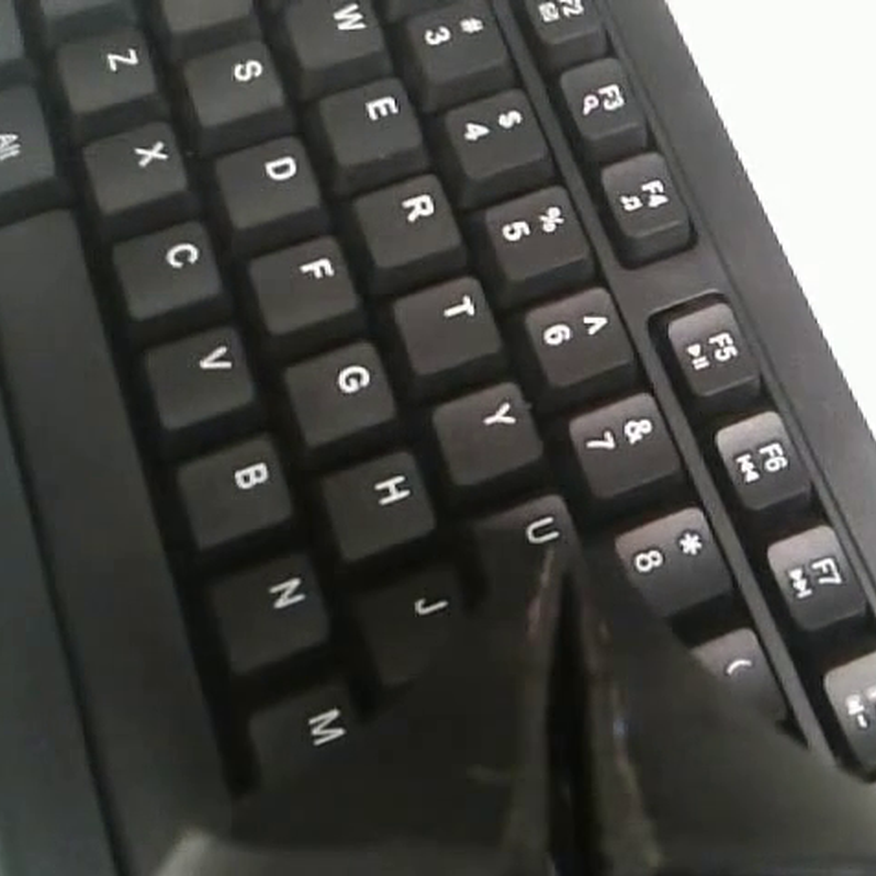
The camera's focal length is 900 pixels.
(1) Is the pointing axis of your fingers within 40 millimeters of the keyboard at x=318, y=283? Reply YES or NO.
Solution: NO.
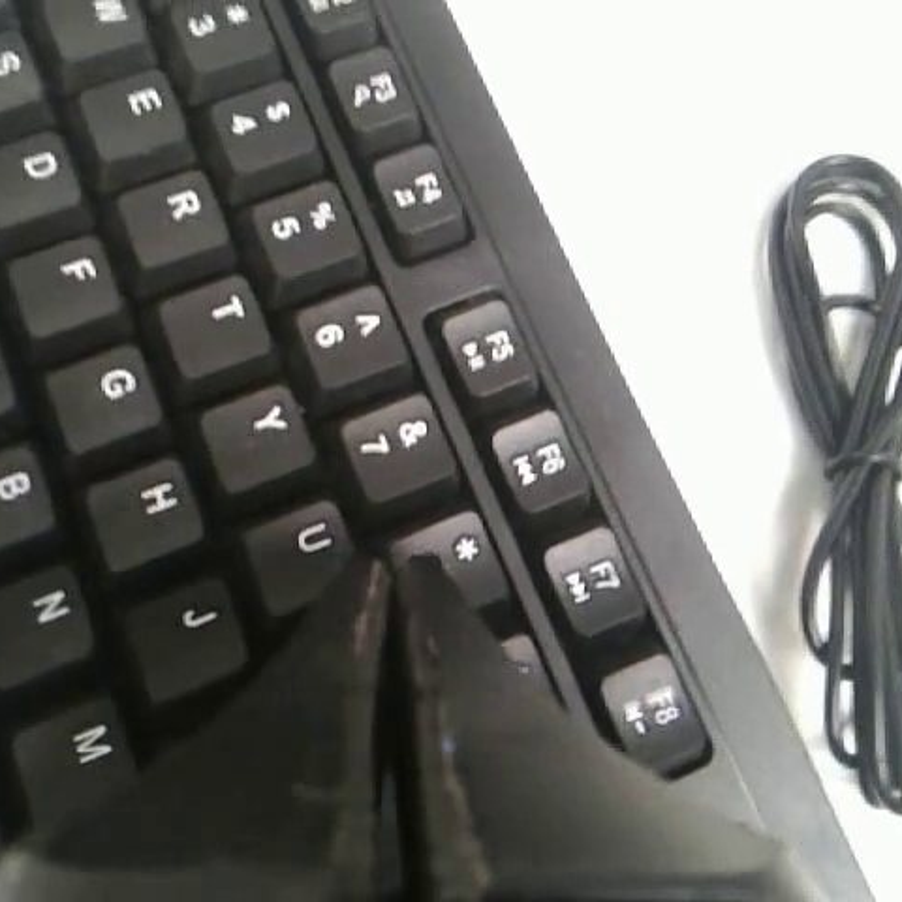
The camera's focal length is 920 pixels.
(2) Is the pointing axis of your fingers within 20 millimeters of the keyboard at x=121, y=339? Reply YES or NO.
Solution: NO.
